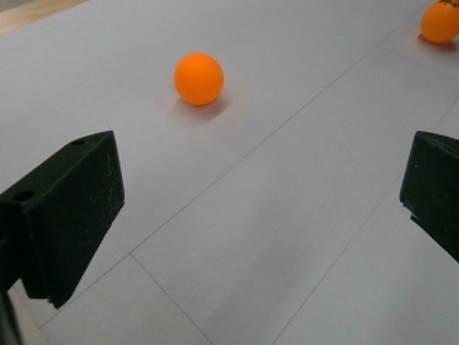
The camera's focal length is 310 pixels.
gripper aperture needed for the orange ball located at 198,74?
3.8 cm wide.
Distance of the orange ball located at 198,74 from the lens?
Roughly 23.3 cm.
